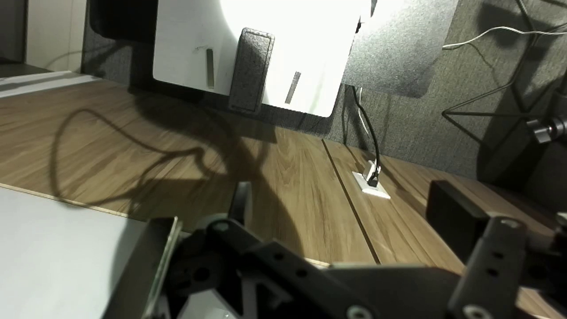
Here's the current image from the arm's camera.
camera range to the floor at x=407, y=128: 129.2 cm.
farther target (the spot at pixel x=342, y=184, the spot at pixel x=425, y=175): The spot at pixel x=425, y=175.
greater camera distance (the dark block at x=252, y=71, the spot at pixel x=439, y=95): The spot at pixel x=439, y=95.
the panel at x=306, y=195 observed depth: 75.2 cm.
